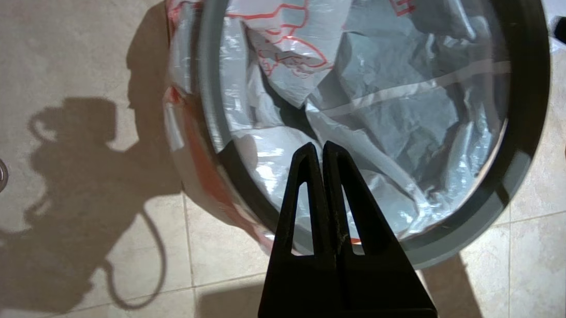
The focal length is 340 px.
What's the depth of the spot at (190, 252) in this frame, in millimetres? 476mm
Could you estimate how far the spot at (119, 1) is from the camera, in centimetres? 44.5cm
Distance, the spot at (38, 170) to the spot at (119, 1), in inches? 9.4in
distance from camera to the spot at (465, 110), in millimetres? 273mm
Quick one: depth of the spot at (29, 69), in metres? 0.418m
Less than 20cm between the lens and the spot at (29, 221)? Nope
